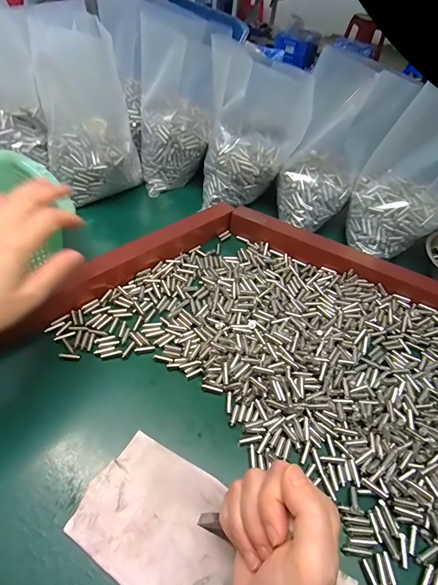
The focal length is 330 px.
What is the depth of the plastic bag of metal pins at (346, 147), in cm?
45.7
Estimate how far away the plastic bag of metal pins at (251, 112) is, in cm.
48.7
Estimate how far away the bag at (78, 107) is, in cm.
47.0
